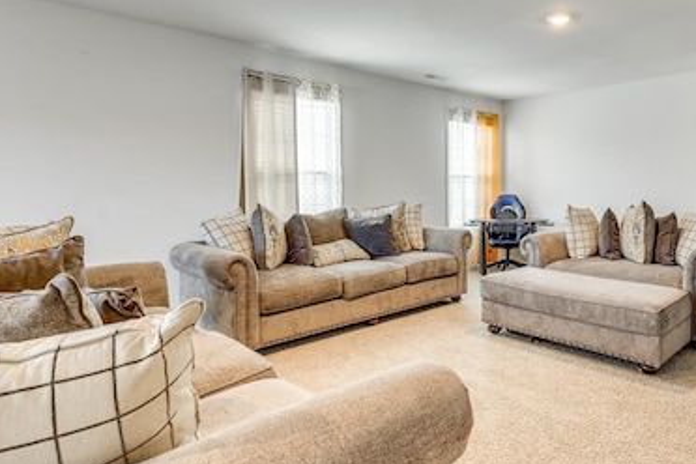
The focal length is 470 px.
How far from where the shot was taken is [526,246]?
383 centimetres

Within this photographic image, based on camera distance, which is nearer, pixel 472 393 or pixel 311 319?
pixel 472 393

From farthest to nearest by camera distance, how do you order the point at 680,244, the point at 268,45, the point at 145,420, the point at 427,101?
the point at 427,101
the point at 268,45
the point at 680,244
the point at 145,420

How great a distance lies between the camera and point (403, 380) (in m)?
0.95

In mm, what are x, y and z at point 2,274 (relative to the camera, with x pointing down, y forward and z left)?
(122, 1866, 1134)

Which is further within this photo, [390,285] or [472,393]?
[390,285]

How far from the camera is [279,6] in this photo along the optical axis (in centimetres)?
304

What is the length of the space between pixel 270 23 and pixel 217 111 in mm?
877

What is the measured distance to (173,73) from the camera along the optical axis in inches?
146

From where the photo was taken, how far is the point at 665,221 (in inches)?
136

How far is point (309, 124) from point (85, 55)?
1713mm

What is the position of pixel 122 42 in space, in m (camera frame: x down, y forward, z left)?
(-1.35, 3.49, 1.52)

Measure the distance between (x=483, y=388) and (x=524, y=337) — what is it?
886 millimetres

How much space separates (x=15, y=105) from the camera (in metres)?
3.23

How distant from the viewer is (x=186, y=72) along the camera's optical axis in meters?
3.75

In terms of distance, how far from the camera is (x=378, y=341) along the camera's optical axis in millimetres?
3299

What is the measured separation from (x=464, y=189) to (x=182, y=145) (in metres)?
3.35

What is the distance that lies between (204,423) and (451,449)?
68cm

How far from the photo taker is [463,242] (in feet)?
13.5

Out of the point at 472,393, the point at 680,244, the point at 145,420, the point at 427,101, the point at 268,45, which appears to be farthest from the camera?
the point at 427,101

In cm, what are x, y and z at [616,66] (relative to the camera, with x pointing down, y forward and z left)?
(-160, 397, -260)

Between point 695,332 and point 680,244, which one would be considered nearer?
point 695,332

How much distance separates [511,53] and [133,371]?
153 inches
